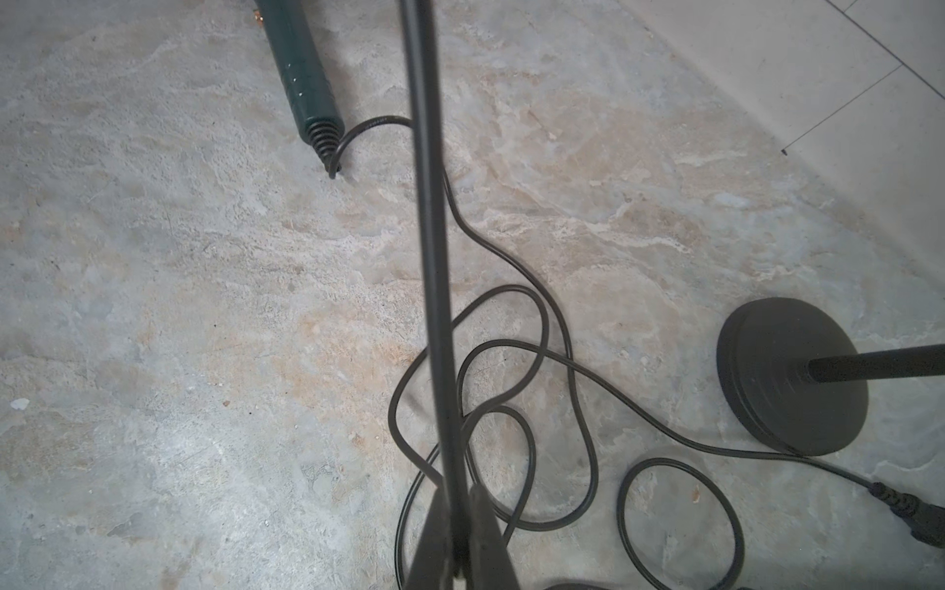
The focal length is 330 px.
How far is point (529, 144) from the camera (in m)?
0.29
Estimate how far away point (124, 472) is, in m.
0.20
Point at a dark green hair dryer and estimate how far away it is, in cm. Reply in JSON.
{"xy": [320, 124], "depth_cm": 24.3}
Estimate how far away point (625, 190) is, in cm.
29.2
